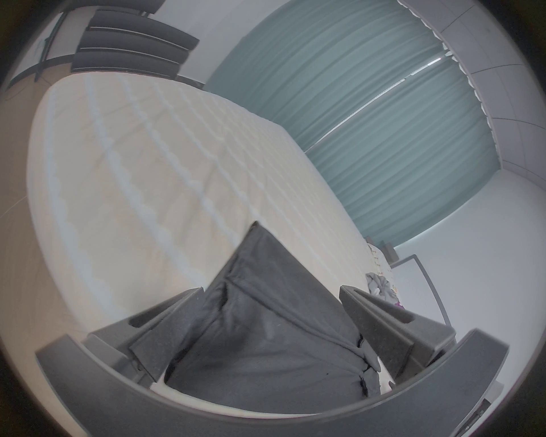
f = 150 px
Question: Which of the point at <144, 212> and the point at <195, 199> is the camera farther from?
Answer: the point at <195, 199>

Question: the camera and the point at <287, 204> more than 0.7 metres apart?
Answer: no

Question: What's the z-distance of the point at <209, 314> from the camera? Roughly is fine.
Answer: 0.12 metres

